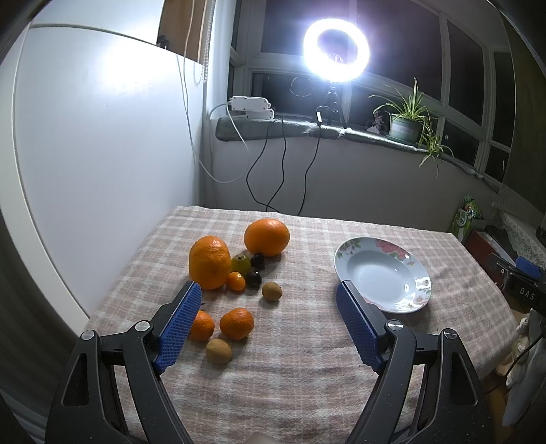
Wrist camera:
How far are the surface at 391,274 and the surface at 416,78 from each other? 1683mm
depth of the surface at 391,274 311mm
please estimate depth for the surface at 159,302 239mm
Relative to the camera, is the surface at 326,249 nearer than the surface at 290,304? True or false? false
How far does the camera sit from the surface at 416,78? 985mm
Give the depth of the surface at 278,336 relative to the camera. 218mm
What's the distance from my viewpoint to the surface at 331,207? 759mm
